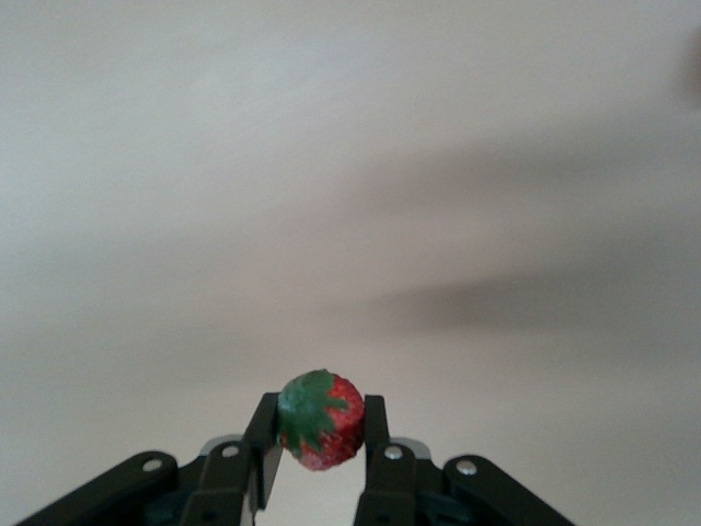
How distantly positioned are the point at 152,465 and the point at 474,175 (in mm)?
205

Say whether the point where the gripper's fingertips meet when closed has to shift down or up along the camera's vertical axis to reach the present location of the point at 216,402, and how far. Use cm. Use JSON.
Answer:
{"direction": "down", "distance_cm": 4.3}

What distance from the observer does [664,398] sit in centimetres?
26.9

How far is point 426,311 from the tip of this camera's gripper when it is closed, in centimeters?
12.4

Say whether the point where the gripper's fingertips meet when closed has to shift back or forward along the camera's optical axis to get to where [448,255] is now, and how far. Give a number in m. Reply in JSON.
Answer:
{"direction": "forward", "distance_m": 0.093}

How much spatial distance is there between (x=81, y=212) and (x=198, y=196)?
8.5cm

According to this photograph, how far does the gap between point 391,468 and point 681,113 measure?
23.1cm

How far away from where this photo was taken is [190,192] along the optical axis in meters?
0.264

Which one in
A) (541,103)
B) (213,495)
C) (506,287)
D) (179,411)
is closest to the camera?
(213,495)

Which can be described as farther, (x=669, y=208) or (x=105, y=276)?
(x=105, y=276)

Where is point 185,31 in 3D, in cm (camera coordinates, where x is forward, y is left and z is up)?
(23.3, 9.3, 13.0)

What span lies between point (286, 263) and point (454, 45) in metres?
0.157

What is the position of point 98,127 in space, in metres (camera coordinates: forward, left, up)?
(0.258, 0.157, 0.084)

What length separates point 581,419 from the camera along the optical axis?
11.07 inches

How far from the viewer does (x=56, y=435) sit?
34.8 cm

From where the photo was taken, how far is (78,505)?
95 millimetres

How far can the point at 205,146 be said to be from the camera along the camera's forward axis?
25.3cm

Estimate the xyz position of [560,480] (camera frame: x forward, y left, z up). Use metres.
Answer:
(0.299, -0.147, -0.154)

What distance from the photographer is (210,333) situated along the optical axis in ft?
0.972

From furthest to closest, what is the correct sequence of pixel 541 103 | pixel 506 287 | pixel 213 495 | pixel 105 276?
1. pixel 105 276
2. pixel 506 287
3. pixel 541 103
4. pixel 213 495

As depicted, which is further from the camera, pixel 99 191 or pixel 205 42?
pixel 99 191

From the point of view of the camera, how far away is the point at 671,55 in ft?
0.683

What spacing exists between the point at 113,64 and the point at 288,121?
10.8 centimetres

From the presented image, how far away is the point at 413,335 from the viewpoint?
27.7cm

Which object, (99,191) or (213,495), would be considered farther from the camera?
(99,191)

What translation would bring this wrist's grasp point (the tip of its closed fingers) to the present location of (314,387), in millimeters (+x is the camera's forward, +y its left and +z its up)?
(-20, 2, 18)

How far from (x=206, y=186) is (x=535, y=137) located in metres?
0.193
